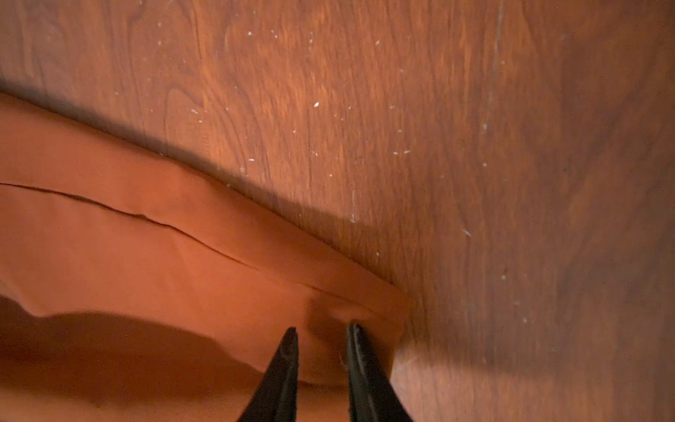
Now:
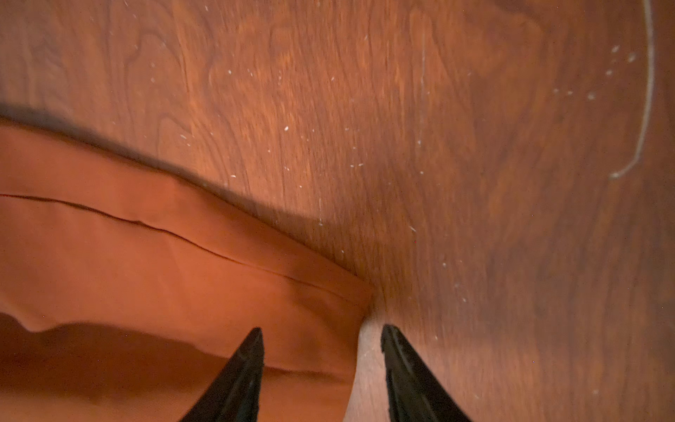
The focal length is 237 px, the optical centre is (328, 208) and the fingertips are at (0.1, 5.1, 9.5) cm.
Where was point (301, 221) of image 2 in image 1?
[329, 216]
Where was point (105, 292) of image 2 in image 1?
[107, 289]
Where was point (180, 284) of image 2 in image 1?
[188, 286]
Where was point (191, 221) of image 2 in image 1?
[199, 216]
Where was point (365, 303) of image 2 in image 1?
[402, 317]
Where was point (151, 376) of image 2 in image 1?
[156, 379]
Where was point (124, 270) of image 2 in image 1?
[127, 268]
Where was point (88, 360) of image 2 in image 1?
[91, 362]
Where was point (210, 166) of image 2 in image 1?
[224, 147]
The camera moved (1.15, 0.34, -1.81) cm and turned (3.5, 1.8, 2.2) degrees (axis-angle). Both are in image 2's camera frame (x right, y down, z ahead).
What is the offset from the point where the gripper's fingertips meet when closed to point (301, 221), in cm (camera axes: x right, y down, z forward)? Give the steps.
Match in image 1: (329, 216)
Lens distortion: small
Corrected for the turn = (329, 216) rotated by (-3.5, -1.8, -2.2) degrees = (322, 231)
Shift in x = 322 - 301 = 21 px
Pixels from centre = 322 - 328 = -6 px
Depth = (focal length * move right - pixels from centre * move ahead) / shift = (237 * 1.15 - (-6) * (-1.81)) / 21 = (272.55 - 10.86) / 21 = 261.69 / 21 = 12.5 cm
Right of the camera = (x - centre x) * depth / focal length = (301 - 328) * 12.5 / 237 = -1.4 cm
Down from the camera = (y - centre y) * depth / focal length = (221 - 208) * 12.5 / 237 = 0.7 cm
Offset = (right, down, depth) - fingertips = (-1.4, 0.7, 12.5) - (0.1, 5.1, 9.5) = (-1.5, -4.4, 3.0) cm
Between the fingers? no
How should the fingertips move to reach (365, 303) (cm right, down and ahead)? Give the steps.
Match in image 1: (402, 317)
Lens distortion: small
Corrected for the turn = (402, 317) rotated by (-3.5, -1.8, -2.2) degrees = (400, 331)
Shift in x = 400 - 365 = 35 px
Pixels from centre = 400 - 328 = 72 px
Depth = (focal length * move right - pixels from centre * move ahead) / shift = (237 * 1.15 - 72 * (-1.81)) / 35 = (272.55 - (-130.32)) / 35 = 402.87 / 35 = 11.5 cm
Right of the camera: about 1.8 cm
Down from the camera: about 4.3 cm
Offset = (right, down, depth) - fingertips = (1.8, 4.3, 11.5) - (0.1, 5.1, 9.5) = (1.7, -0.8, 2.0) cm
Between the fingers? no
